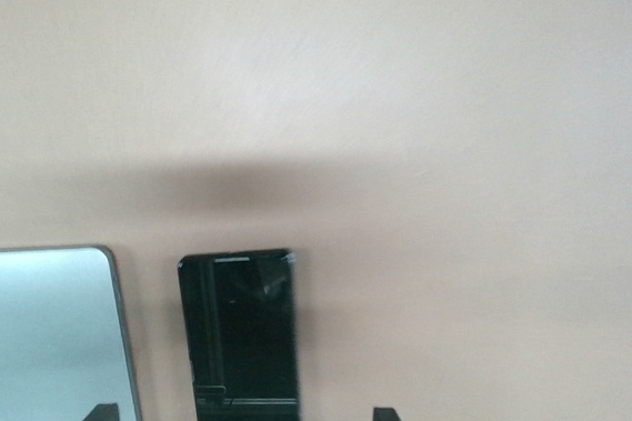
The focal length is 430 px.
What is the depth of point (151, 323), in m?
0.28
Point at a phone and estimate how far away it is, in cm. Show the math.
Position in the image: (246, 353)
Endpoints: (191, 363), (296, 356)
Size in the image = √((296 − 191)² + (363 − 356)²) = 105 px
Real size ≈ 6.8 cm
Distance = focal length × real size / size in the image = 430 × 6.8 / 105 = 27.8 cm
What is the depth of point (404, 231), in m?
0.27
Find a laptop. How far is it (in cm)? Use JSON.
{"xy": [22, 370], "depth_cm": 28.1}
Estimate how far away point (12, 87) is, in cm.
24.0
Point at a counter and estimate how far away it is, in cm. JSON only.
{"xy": [254, 126], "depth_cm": 24.9}
